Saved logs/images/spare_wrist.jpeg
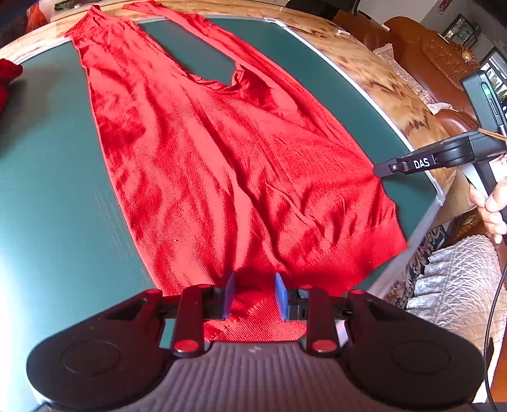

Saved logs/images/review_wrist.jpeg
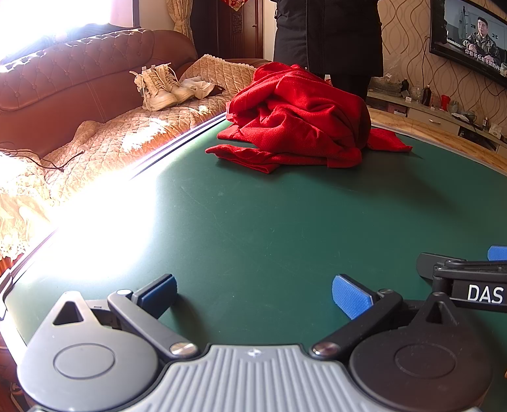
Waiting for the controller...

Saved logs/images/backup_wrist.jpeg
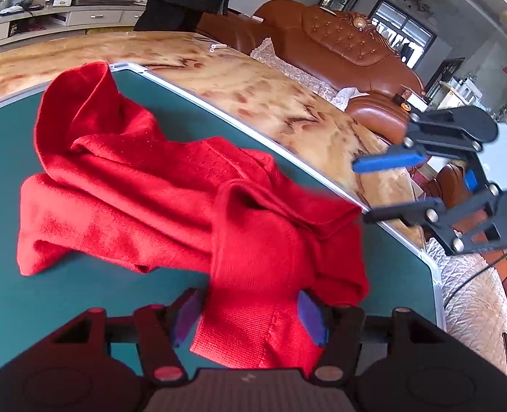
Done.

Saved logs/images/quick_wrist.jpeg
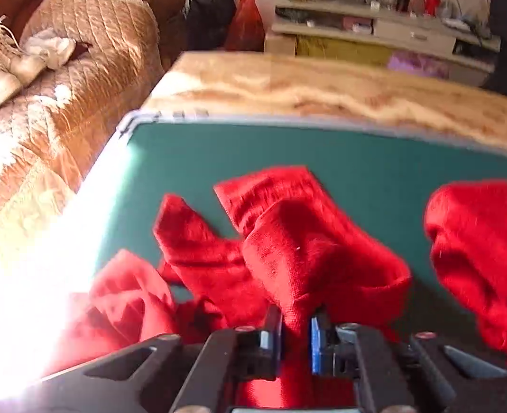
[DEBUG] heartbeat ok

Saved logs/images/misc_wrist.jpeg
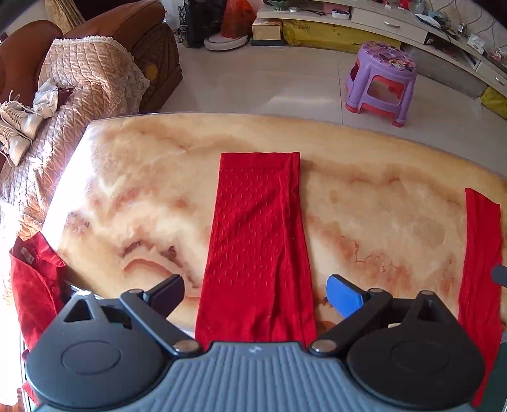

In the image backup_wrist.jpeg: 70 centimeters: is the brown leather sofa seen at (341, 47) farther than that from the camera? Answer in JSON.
{"answer": true}
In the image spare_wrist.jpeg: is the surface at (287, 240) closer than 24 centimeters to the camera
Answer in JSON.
{"answer": true}
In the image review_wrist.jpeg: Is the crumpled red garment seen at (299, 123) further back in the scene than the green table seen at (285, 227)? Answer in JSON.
{"answer": true}
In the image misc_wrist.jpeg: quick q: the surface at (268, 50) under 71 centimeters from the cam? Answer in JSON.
{"answer": false}
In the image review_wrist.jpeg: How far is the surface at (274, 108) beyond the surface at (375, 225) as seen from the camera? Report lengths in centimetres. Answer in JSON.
{"answer_cm": 10.3}
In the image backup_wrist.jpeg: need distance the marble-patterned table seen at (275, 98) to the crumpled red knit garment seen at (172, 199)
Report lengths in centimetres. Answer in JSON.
{"answer_cm": 44.4}
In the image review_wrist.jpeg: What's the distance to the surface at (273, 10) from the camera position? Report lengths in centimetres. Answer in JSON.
{"answer_cm": 173.3}
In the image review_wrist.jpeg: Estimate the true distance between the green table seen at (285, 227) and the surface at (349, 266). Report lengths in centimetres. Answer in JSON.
{"answer_cm": 6.4}
